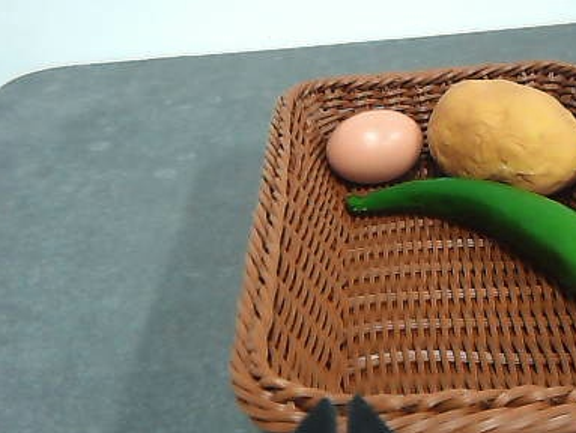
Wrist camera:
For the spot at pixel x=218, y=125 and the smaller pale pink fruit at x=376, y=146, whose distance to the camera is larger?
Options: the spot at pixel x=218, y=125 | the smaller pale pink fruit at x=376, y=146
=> the spot at pixel x=218, y=125
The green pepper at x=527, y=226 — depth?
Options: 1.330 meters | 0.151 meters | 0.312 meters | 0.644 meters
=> 0.312 meters
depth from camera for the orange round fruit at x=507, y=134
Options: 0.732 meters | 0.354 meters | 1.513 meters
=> 0.354 meters
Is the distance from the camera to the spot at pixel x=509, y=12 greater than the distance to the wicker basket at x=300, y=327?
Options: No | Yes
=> Yes
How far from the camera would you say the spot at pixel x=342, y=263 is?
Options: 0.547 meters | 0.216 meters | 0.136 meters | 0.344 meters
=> 0.344 meters
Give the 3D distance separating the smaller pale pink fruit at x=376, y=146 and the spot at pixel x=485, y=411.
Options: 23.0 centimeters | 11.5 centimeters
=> 23.0 centimeters
